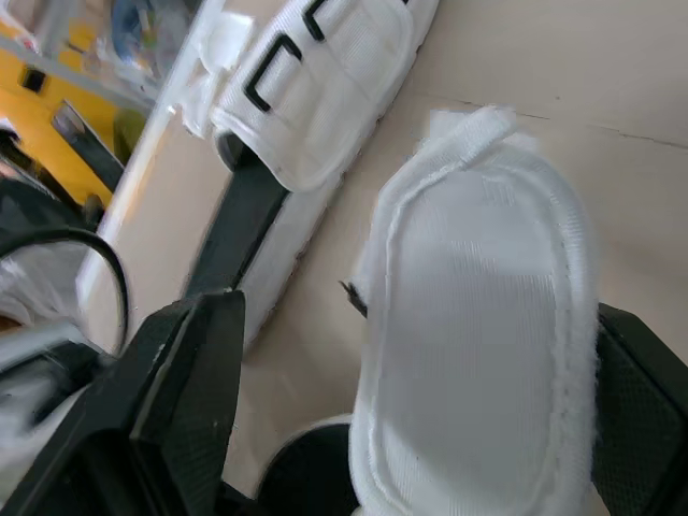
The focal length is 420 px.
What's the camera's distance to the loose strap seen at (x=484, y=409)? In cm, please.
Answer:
8.1 cm
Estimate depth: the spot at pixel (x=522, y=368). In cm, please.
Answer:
7.8 cm
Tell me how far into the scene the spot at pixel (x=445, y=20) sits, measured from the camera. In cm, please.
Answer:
22.2 cm
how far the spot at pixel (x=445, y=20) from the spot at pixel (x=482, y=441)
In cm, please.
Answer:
21.8 cm
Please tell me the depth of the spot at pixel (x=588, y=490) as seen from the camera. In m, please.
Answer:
0.071 m
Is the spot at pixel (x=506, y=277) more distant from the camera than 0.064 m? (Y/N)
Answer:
Y
